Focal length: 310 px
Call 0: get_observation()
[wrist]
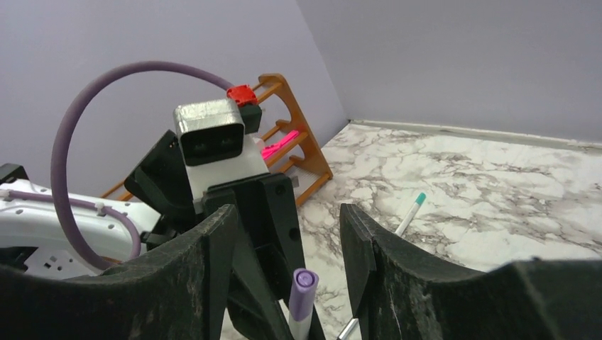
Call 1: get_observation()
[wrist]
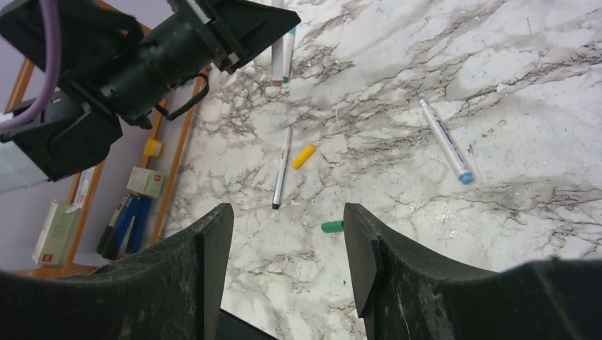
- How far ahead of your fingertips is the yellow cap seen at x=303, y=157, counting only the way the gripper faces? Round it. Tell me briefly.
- Around 21 centimetres to go.
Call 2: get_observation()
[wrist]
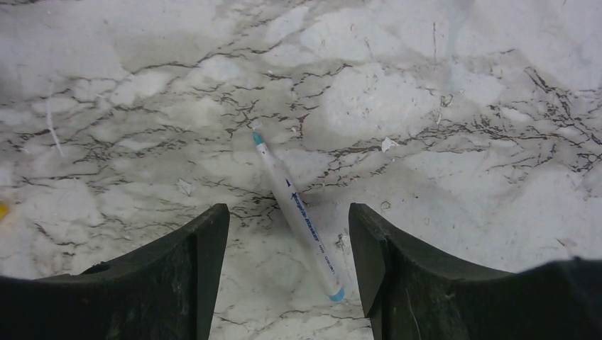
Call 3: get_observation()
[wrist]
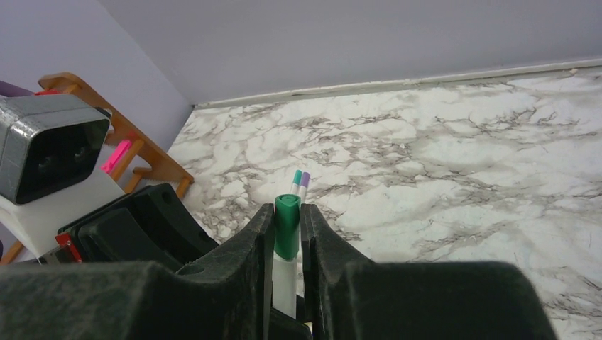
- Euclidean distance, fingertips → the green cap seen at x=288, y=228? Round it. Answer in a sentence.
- The fingertips are 1 centimetre from the green cap seen at x=288, y=228.
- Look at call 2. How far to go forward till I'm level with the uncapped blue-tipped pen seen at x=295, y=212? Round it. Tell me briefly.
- 2 centimetres in the pointing direction.
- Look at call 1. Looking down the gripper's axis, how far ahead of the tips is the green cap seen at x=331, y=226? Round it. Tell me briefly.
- 11 centimetres along the approach axis.
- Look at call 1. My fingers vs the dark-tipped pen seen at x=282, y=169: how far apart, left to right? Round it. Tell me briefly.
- Looks like 2 centimetres to the left.
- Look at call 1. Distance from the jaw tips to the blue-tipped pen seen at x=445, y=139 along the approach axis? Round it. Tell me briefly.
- Something like 14 centimetres.
